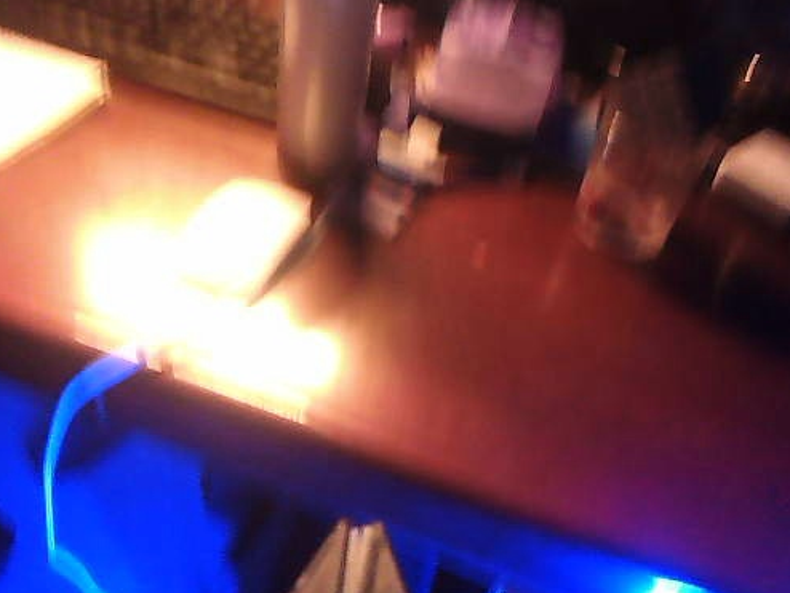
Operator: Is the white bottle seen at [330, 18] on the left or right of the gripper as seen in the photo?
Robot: Horizontally, the white bottle seen at [330, 18] is offset from the gripper to the left.
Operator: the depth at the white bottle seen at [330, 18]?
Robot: From the lens, the white bottle seen at [330, 18] is about 19.0 inches away.
